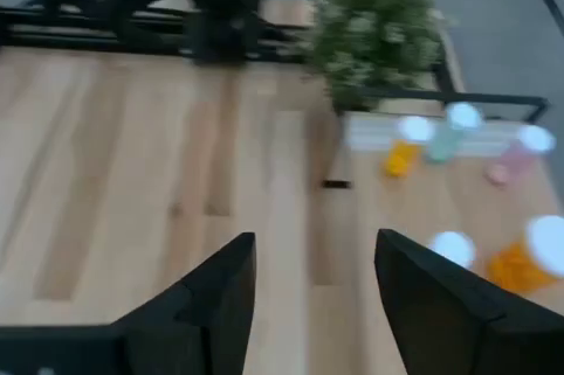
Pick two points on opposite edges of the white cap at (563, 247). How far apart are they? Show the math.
True size ≈ 4.2 cm
Edges: (563, 217), (563, 277)
Apparent size = 277 - 217 = 60 px
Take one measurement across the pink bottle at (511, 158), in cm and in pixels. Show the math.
True size ≈ 6.3 cm
Edges: (488, 178), (545, 131)
Apparent size = sqrt((545 - 488)^2 + (178 - 131)^2) = 74 px
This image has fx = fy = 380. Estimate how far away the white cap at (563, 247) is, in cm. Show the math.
Distance = focal length * true size / apparent size = 380 * 4.2 / 60 = 26.6 cm
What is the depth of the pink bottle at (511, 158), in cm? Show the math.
Distance = focal length * true size / apparent size = 380 * 6.3 / 74 = 32.4 cm
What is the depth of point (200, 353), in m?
0.060
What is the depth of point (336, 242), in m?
0.477
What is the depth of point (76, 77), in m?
0.588
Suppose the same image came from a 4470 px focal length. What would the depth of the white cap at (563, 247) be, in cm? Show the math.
Distance = focal length * true size / apparent size = 4470 * 4.2 / 60 = 312.9 cm
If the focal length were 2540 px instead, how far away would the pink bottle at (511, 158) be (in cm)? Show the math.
Distance = focal length * true size / apparent size = 2540 * 6.3 / 74 = 216.2 cm
